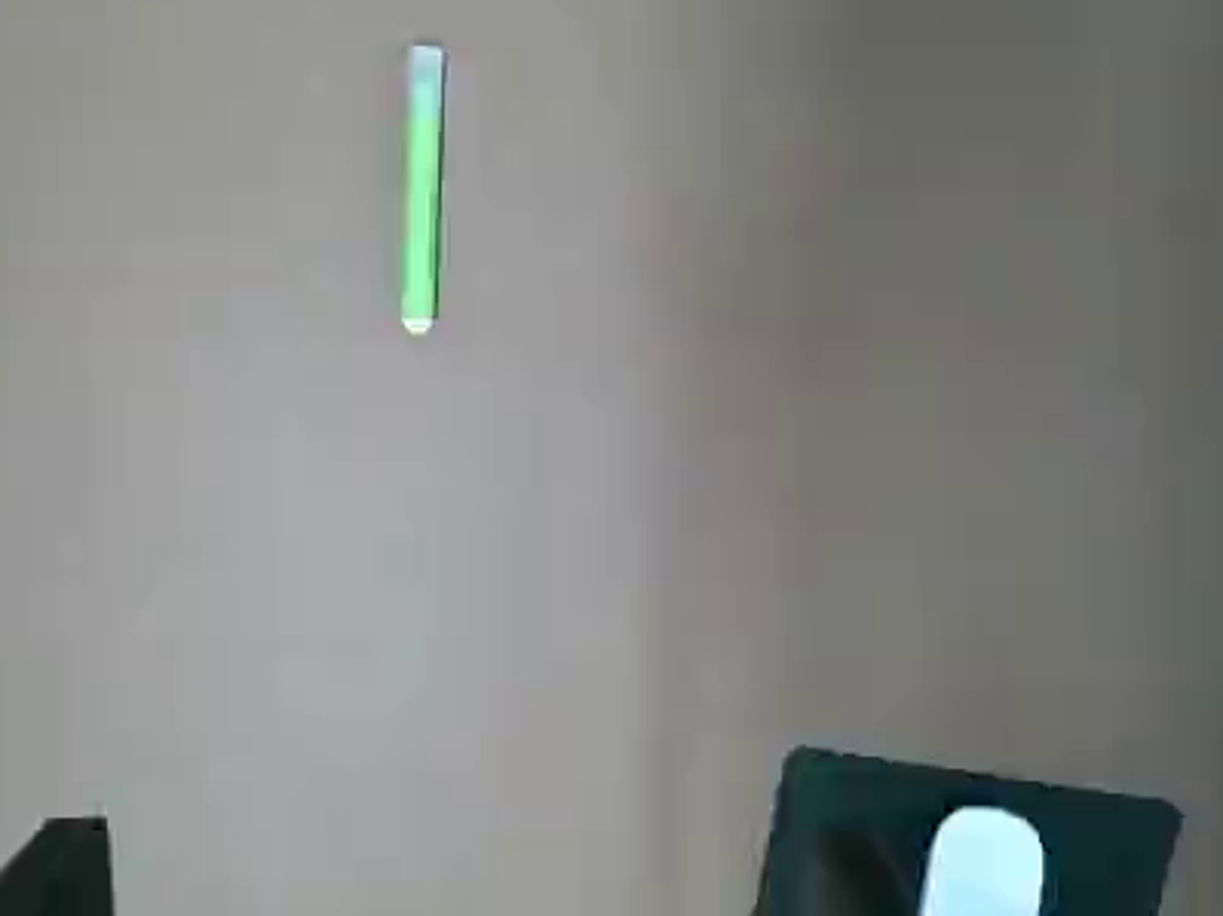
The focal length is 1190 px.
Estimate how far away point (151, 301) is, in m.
0.587
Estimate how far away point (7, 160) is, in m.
0.578
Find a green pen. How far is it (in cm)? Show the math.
Position in the image: (424, 56)
Opposite edges: (419, 335), (427, 47)
Apparent size = √((427 - 419)² + (335 - 47)²) = 288 px
True size ≈ 13.6 cm
Distance from the camera = focal length × true size / apparent size = 1190 × 13.6 / 288 = 56.2 cm
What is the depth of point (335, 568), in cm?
60.7
